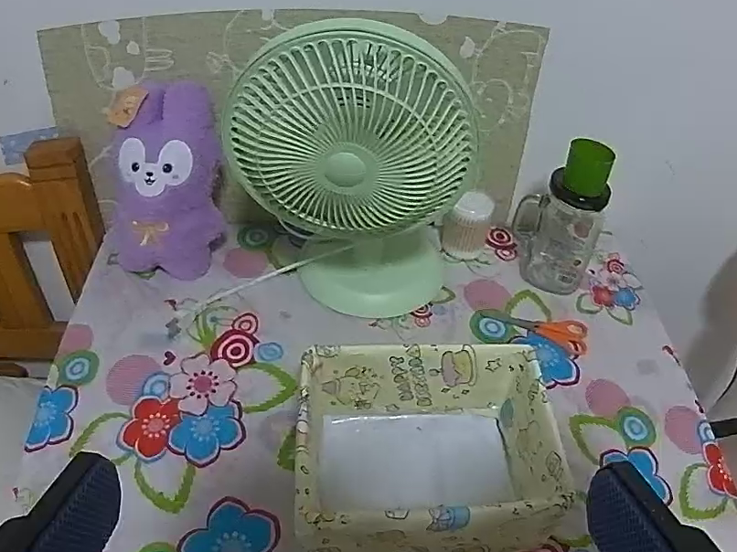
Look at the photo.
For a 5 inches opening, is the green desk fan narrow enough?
Nope.
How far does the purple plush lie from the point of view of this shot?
About 22.8 inches.
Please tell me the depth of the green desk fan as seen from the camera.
About 16.1 inches.
